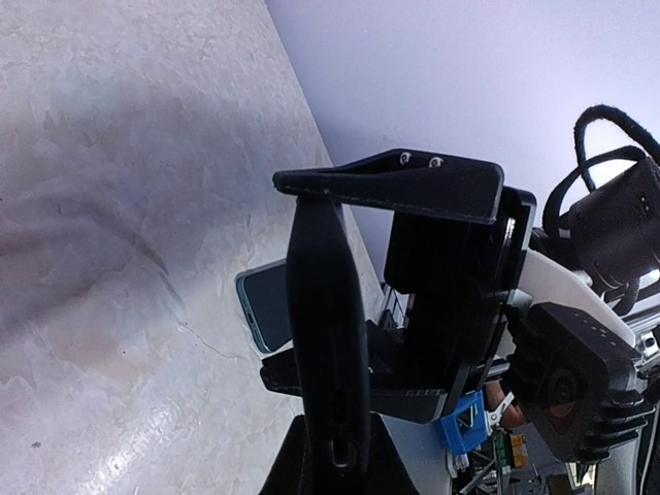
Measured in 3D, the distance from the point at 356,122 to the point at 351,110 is 1.0 inches.
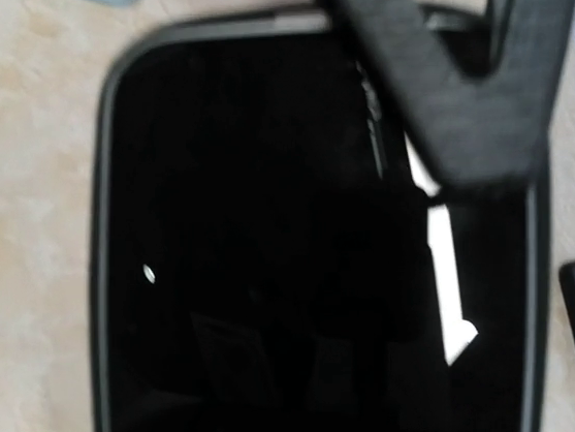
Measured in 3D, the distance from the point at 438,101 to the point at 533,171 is 0.7 inches.
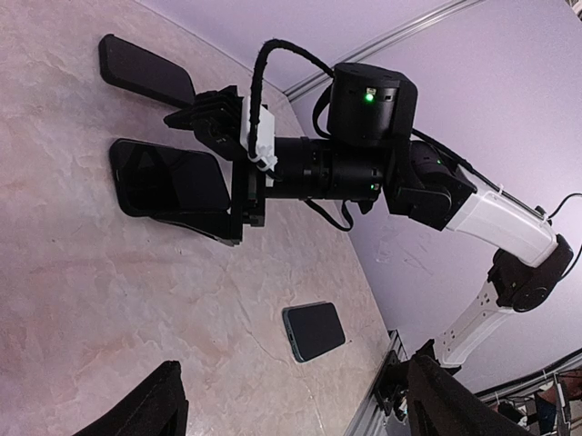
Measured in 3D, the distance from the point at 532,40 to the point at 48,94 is 40.6 inches.
